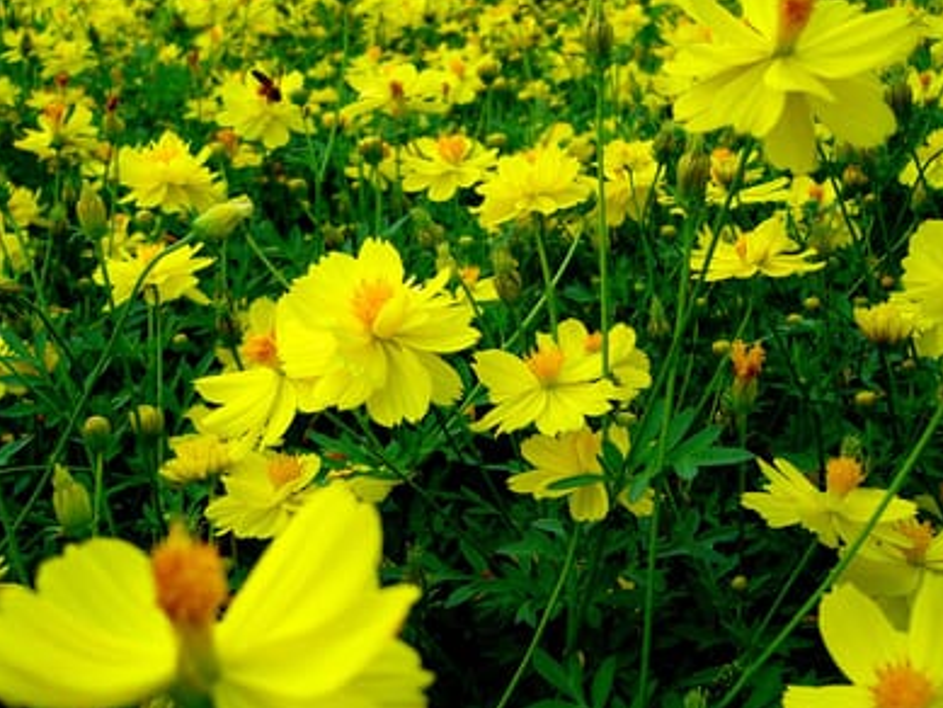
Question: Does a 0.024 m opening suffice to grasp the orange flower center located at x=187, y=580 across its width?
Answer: Yes.

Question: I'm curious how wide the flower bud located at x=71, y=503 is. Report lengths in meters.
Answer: 0.008 m.

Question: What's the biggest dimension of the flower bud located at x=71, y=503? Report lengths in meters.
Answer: 0.017 m.

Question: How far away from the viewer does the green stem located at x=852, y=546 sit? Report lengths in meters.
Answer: 0.369 m.

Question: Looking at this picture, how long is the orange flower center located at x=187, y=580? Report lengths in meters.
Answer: 0.017 m.

